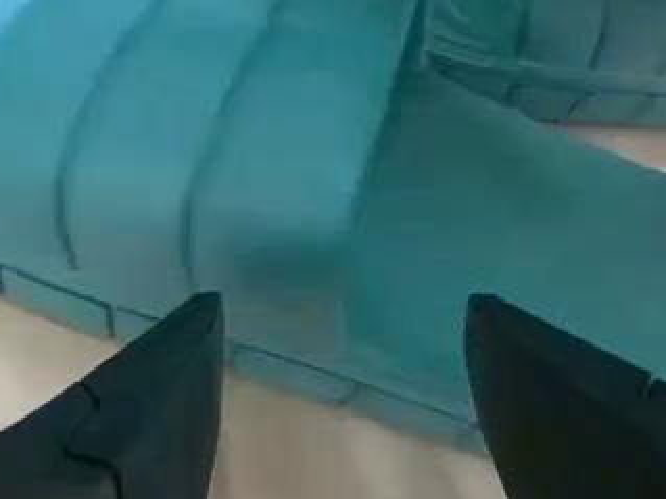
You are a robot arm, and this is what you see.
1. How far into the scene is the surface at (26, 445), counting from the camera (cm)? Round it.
~6 centimetres.
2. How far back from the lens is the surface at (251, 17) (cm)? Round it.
~13 centimetres.
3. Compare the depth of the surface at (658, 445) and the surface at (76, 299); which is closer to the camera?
The surface at (658, 445).
